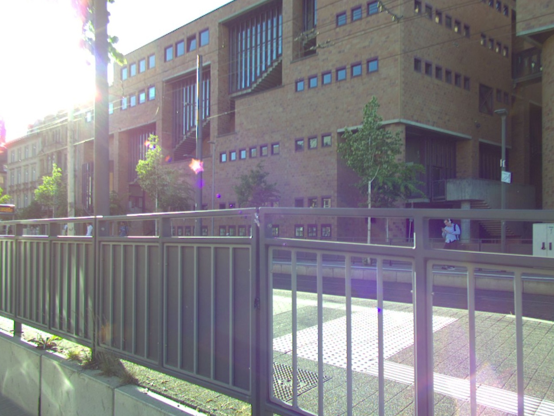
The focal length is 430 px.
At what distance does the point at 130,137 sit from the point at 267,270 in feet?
134

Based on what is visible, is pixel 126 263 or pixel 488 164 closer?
pixel 126 263

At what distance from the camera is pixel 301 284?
38.0ft

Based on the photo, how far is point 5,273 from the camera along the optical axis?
375cm

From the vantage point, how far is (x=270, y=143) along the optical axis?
1368 inches

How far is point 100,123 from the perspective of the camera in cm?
307

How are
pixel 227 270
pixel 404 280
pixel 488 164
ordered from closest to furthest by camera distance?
pixel 404 280 → pixel 227 270 → pixel 488 164

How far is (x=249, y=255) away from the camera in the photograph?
19062 mm

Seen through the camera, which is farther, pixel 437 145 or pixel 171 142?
pixel 171 142

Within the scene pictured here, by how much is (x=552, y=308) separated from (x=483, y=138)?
29.4 metres

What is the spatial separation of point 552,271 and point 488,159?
1094 inches

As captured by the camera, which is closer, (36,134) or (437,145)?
(437,145)

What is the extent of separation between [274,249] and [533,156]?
35.0 metres

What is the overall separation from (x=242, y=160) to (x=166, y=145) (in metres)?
11.9

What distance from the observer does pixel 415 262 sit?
14.6 metres

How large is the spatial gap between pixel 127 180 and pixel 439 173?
3389cm

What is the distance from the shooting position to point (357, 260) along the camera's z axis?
52.0 ft

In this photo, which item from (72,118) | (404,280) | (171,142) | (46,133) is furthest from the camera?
(46,133)

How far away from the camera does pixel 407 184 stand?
24.4m

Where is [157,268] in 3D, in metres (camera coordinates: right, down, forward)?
(-4.92, 2.41, 17.52)

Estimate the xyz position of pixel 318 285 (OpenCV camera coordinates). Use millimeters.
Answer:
(1081, 1967, 11193)

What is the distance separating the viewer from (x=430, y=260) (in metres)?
14.3

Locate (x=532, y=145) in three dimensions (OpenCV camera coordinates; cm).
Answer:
(2429, -575, 4245)
